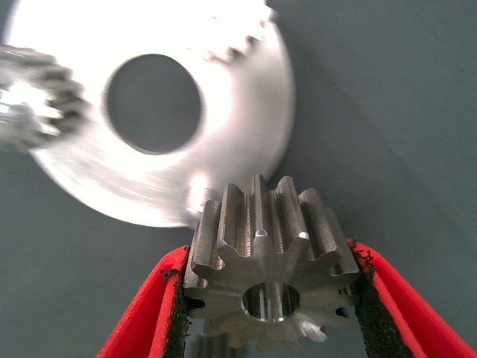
Is the width of the larger gear above 80 millimetres? (Y/N)

N

What's the distance to the larger gear from the camera position? Use mm.

Roughly 74 millimetres

